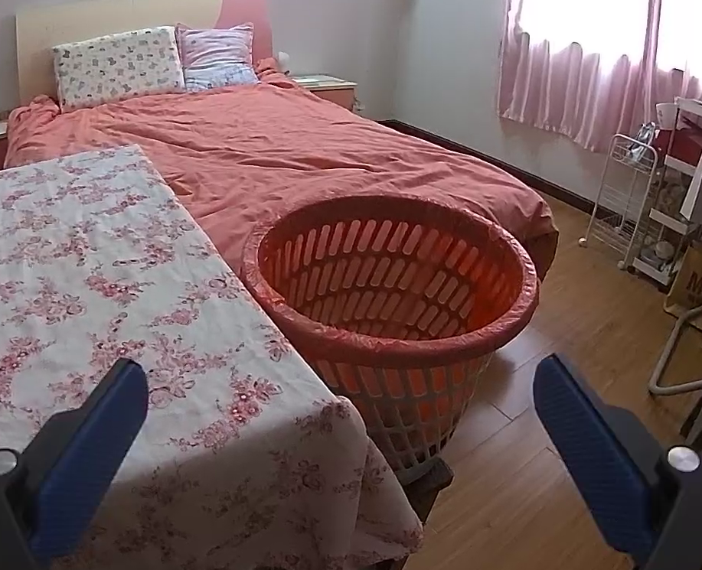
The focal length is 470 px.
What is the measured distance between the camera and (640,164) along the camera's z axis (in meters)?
1.726

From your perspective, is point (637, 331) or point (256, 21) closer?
point (637, 331)

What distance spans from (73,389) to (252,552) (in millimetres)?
169

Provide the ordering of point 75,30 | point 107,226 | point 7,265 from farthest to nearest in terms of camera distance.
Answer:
point 75,30 > point 107,226 > point 7,265

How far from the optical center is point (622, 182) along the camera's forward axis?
214.9 cm

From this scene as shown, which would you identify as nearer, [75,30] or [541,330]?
[541,330]

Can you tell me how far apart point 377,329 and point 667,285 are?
5.815 ft

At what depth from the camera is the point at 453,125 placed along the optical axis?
3071 mm

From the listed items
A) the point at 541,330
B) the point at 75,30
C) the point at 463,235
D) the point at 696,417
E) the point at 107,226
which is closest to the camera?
the point at 107,226

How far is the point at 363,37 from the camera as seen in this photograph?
304.4 cm

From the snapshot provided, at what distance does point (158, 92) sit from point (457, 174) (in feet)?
5.404

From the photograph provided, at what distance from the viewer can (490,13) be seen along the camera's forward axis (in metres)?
2.523

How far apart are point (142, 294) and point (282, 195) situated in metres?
0.832

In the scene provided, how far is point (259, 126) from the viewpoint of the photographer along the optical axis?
1.764m

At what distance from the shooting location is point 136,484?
0.218m

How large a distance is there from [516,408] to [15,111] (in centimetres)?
247.5

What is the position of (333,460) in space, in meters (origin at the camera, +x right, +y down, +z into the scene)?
(-0.011, 0.115, 0.291)

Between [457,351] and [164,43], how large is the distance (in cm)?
244.7

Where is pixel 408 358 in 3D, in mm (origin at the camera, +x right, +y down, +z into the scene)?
(41, 54, 338)

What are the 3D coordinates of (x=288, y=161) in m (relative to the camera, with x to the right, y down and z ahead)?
(-0.191, -0.380, 1.408)

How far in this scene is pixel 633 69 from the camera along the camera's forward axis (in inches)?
73.45

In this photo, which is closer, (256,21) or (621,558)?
(621,558)

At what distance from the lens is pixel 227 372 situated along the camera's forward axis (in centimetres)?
29.2
